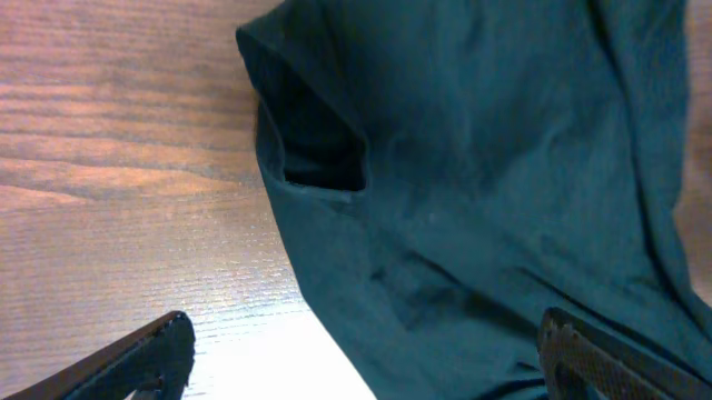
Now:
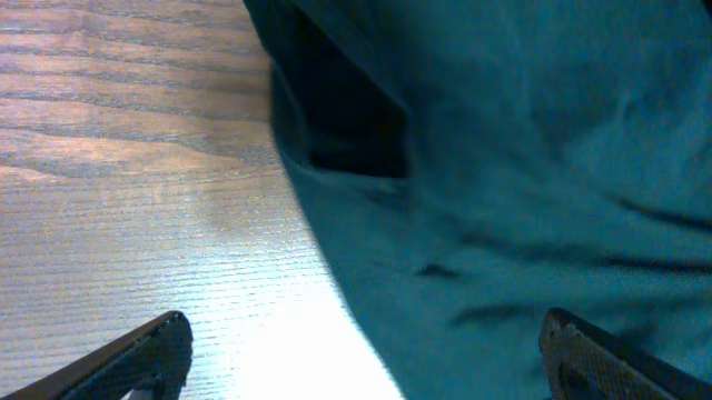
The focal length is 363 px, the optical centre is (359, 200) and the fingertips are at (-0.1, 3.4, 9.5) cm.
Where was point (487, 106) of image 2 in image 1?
[433, 138]
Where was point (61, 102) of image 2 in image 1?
[92, 139]
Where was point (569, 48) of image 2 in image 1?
[502, 95]
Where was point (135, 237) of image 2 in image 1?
[149, 249]
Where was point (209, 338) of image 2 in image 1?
[211, 336]
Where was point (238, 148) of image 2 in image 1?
[237, 174]
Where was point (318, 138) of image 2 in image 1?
[292, 159]
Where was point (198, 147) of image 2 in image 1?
[204, 173]
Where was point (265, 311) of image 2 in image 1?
[259, 312]
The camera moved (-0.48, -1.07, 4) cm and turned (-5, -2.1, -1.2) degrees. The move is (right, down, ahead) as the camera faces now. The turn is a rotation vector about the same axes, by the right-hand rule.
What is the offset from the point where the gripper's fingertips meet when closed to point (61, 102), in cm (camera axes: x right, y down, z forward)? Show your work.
Match in image 1: (92, 139)
Lens distortion: small
With the camera's turn undone = (92, 139) rotated by (5, 2.1, 1.2) degrees = (109, 102)
Shift in x = 109 - 61 = 48 px
Pixels from centre = 109 - 359 = -250 px
Depth = (focal length * move right - pixels from centre * move ahead) / shift = (363 * (-0.48) - (-250) * 4) / 48 = (-174.24 - (-1000)) / 48 = 825.76 / 48 = 17.2 cm
Right of the camera ~ -14.3 cm
Down from the camera ~ -4.7 cm
From the fingertips = (right, down, depth) - fingertips = (-14.3, -4.7, 17.2) - (-0.1, 3.4, 9.5) = (-14.2, -8.1, 7.7) cm
Between the fingers? no
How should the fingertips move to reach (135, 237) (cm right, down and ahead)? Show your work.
Match in image 1: (149, 249)
Lens distortion: small
With the camera's turn undone = (149, 249) rotated by (5, 2.1, 1.2) degrees = (167, 212)
Shift in x = 167 - 135 = 32 px
Pixels from centre = 167 - 359 = -192 px
Depth = (focal length * move right - pixels from centre * move ahead) / shift = (363 * (-0.48) - (-192) * 4) / 32 = (-174.24 - (-768)) / 32 = 593.76 / 32 = 18.6 cm
Right of the camera = (x - centre x) * depth / focal length = (135 - 359) * 18.6 / 363 = -11.5 cm
Down from the camera = (y - centre y) * depth / focal length = (237 - 200) * 18.6 / 363 = 1.9 cm
From the fingertips = (right, down, depth) - fingertips = (-11.5, 1.9, 18.6) - (-0.1, 3.4, 9.5) = (-11.4, -1.5, 9.1) cm
Between the fingers? no
